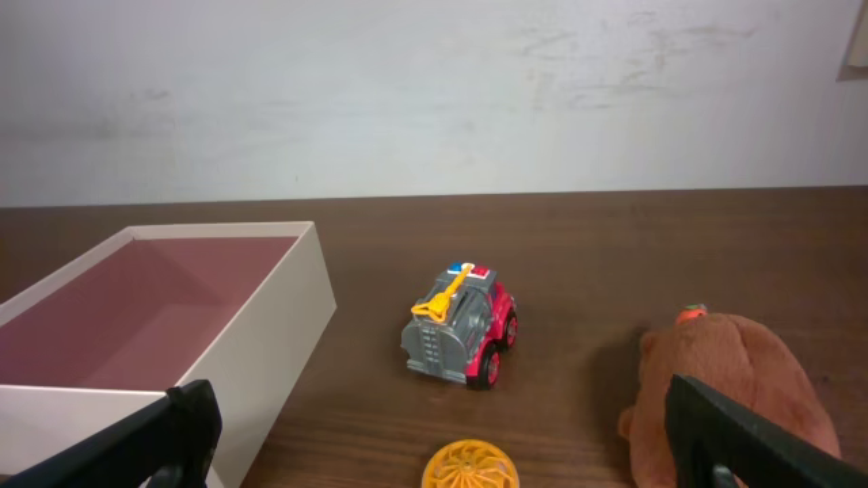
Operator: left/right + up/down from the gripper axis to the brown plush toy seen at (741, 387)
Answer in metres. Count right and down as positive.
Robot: (0.14, 0.07)
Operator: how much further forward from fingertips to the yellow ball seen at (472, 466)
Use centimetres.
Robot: 9
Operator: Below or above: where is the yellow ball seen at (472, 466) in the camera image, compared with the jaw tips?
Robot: below
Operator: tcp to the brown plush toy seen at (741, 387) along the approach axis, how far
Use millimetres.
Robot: 86
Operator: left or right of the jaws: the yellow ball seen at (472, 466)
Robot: right
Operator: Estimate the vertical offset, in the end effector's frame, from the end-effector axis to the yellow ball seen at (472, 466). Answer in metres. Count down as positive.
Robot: 0.14
